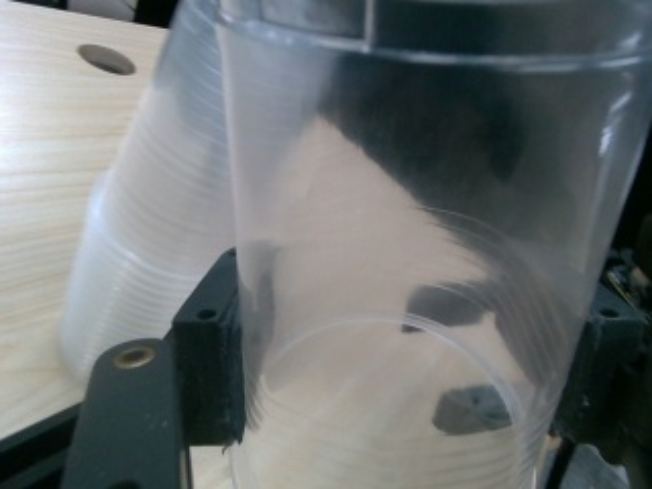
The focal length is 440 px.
For the point at x=166, y=192 and the point at x=386, y=467, which is farther from the camera? Answer in a sentence.
Answer:
The point at x=166, y=192, it's more distant.
The point at x=184, y=161 is less than 30 cm from camera, true? Write 1 for yes and 0 for no.
Answer:
1
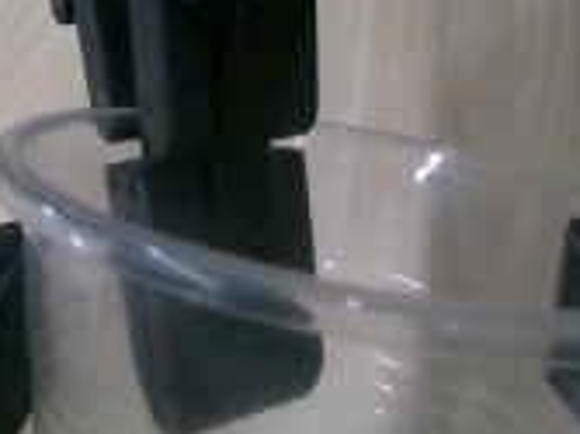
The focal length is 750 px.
For the point at x=272, y=126 and the point at x=501, y=78, which is farther from the camera? Answer in a sentence.
Answer:
The point at x=501, y=78, it's more distant.
The point at x=109, y=26 is less than 5 cm from camera, true? Write 1 for yes and 0 for no.
Answer:
0
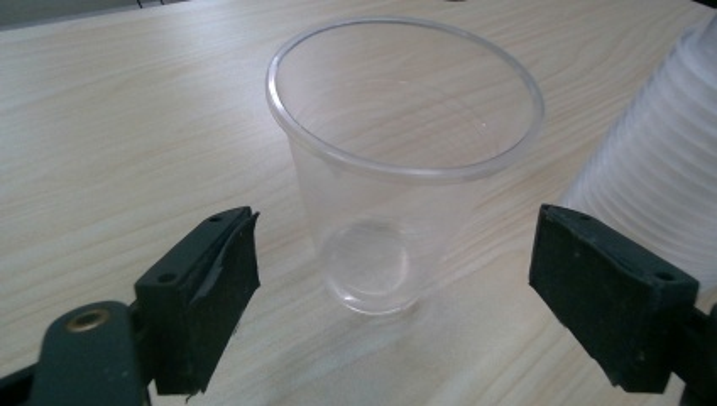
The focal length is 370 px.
For the point at x=300, y=16 and the point at x=224, y=148, which is farther from the camera? Answer in a sentence.
Answer:
The point at x=300, y=16, it's more distant.
The point at x=357, y=288 is less than 20 cm from camera, true? Write 1 for yes and 0 for no.
Answer:
1
